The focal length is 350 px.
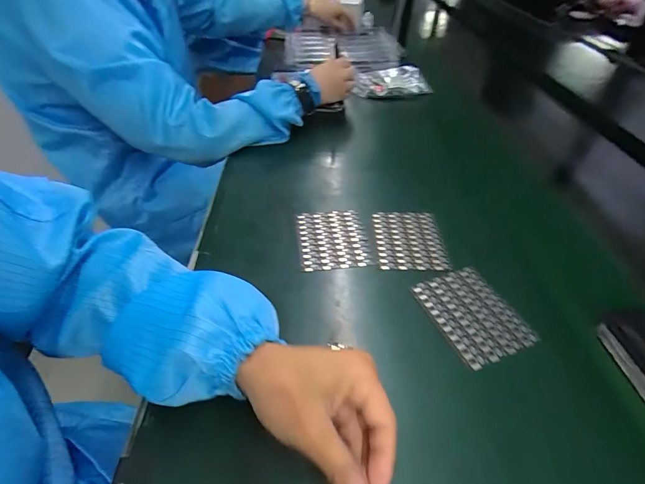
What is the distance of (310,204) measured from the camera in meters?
0.481

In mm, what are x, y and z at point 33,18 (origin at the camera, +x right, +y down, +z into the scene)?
(-392, -303, 479)

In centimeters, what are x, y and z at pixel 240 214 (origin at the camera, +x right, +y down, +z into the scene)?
(-11.0, -3.7, 47.4)

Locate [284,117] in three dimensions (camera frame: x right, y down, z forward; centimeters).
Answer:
(-6.2, -20.2, 57.2)

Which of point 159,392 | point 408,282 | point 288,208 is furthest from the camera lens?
point 288,208

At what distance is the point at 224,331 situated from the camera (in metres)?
0.231

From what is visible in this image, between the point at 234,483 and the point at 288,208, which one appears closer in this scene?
the point at 234,483

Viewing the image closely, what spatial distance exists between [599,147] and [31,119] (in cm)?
142.7

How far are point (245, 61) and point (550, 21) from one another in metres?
1.430

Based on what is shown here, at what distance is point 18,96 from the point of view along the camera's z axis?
621 millimetres

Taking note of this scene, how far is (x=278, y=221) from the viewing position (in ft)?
1.498

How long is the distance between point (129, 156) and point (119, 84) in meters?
0.232

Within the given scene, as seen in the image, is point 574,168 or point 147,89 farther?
point 574,168

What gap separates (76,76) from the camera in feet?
1.636

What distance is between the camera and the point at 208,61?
135.9 centimetres

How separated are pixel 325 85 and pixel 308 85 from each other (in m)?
0.078

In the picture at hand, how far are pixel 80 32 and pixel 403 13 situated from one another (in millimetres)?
813

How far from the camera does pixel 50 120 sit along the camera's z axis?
0.637m

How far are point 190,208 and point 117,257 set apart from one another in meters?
0.486

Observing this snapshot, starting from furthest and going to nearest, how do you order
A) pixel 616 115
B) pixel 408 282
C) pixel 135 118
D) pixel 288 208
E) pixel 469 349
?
1. pixel 616 115
2. pixel 135 118
3. pixel 288 208
4. pixel 408 282
5. pixel 469 349

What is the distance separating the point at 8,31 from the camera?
1.751 ft

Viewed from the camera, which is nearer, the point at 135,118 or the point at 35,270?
the point at 35,270

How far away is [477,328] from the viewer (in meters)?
0.338
